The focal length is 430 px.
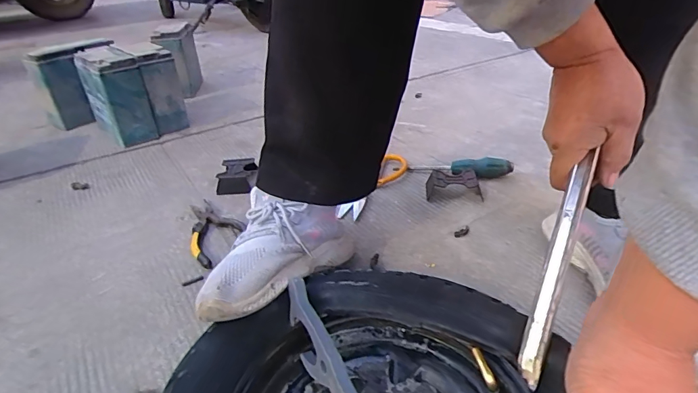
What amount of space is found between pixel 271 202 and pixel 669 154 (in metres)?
0.34

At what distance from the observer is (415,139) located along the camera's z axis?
2.763ft

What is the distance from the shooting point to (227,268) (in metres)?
0.37

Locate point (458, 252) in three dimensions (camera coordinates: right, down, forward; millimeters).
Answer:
(140, 71, 543)

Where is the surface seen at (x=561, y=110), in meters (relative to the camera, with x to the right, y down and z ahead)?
(0.180, -0.072, 0.361)

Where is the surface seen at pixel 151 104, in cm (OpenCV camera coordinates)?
(-41.3, -19.1, 89.1)

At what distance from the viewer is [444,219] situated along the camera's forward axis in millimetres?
600

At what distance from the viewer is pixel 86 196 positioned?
0.72 m

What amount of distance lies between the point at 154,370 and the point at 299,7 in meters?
0.37

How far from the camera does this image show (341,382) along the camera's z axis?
294mm

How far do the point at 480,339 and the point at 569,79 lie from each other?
0.743 ft

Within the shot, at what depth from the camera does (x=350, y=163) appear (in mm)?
461

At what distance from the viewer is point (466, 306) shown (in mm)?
364

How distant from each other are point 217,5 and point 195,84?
120.8 cm

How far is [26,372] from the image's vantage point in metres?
0.42

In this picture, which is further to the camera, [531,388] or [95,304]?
[95,304]

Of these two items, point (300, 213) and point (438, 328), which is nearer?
point (438, 328)

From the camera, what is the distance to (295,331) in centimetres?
36.1

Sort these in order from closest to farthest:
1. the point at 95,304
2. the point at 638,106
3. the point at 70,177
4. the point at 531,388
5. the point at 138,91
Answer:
1. the point at 531,388
2. the point at 638,106
3. the point at 95,304
4. the point at 70,177
5. the point at 138,91

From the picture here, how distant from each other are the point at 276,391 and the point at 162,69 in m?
0.80

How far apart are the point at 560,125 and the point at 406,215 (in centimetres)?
29.6

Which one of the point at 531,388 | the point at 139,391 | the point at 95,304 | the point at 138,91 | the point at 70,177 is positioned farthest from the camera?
the point at 138,91

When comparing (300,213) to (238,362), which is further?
(300,213)
